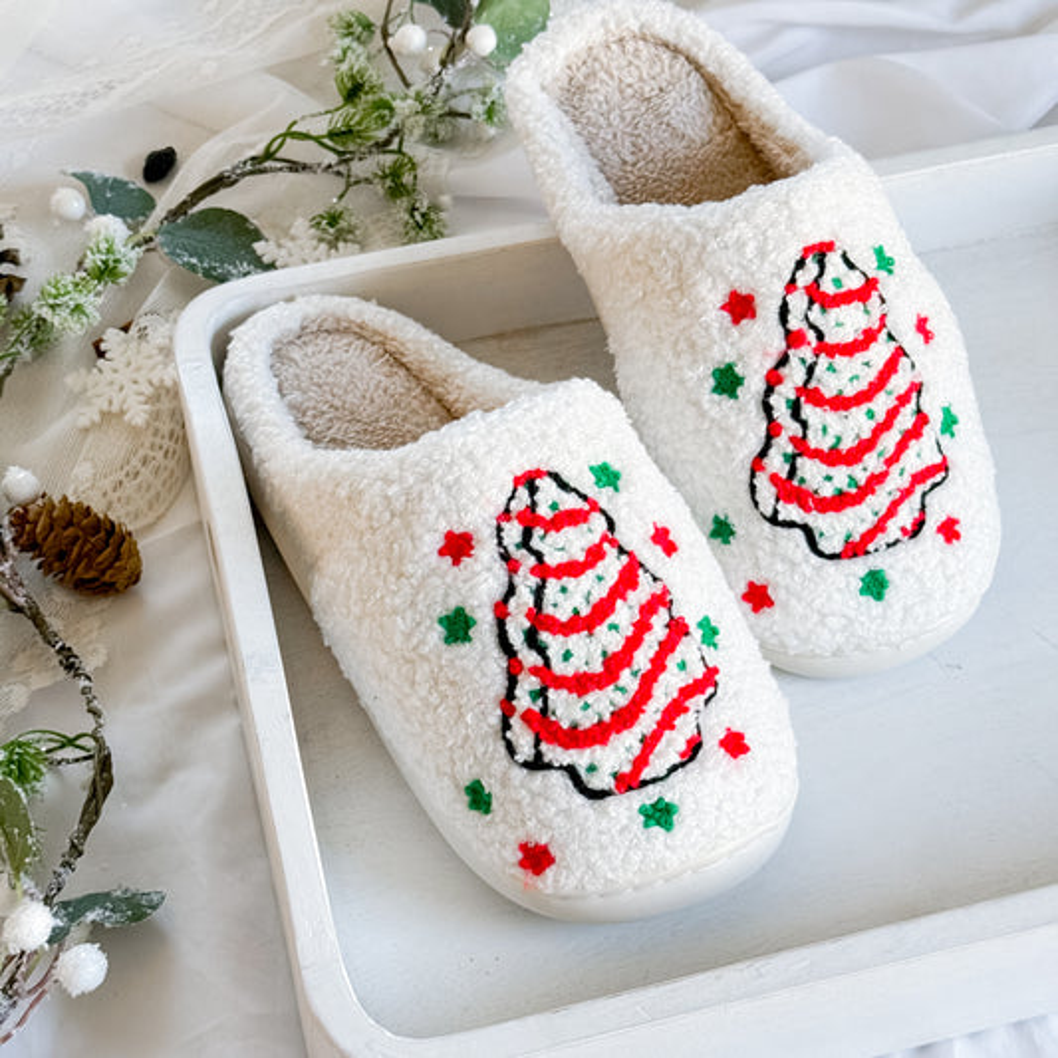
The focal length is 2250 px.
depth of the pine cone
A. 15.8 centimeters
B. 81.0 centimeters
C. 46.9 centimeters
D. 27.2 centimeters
B

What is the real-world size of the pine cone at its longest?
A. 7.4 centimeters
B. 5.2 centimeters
B

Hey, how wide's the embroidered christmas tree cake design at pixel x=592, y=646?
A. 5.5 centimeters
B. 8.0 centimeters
A

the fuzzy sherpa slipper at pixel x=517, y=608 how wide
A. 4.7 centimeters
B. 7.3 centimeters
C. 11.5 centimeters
C

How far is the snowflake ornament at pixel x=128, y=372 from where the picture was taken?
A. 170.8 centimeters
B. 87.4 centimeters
B

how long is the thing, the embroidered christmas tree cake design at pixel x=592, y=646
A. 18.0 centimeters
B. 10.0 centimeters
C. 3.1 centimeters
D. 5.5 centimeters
B

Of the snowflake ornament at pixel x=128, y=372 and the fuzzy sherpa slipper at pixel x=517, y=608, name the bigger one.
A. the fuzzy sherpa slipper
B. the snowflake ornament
A

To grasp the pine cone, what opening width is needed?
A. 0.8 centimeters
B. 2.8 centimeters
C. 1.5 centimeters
B

